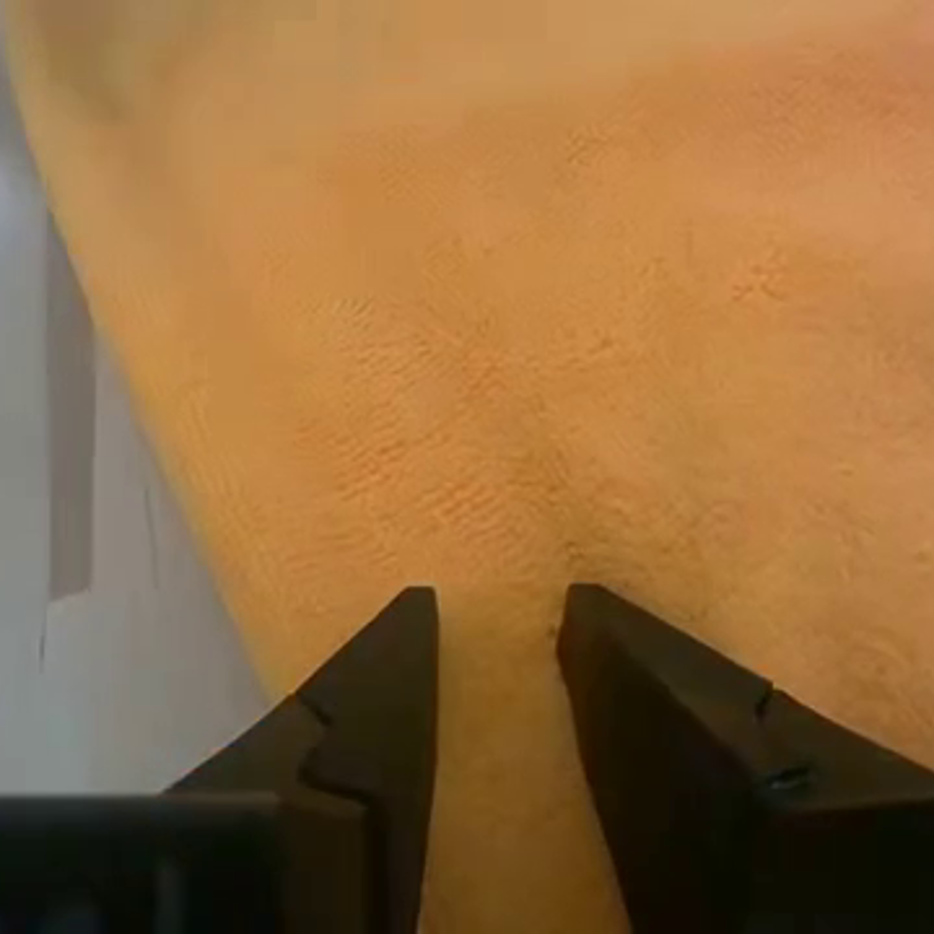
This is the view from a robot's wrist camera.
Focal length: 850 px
### Along the tool's pointing axis, how far past the tip is the orange cloth located at [712, 302] (centimeters)?
1.6 cm

### Teleop question: on the wrist feed, do I drive up or down to aim at the orange cloth located at [712, 302]?
up

### Relative to the TCP, is the orange cloth located at [712, 302] off to the right?
yes

